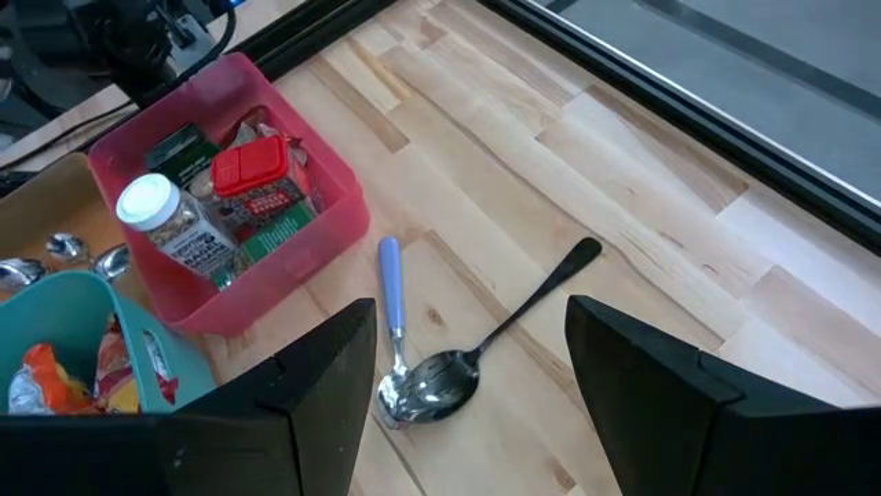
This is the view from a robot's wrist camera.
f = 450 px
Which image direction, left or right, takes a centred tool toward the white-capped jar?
Left

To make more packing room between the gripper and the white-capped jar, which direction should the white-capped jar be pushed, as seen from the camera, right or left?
Left

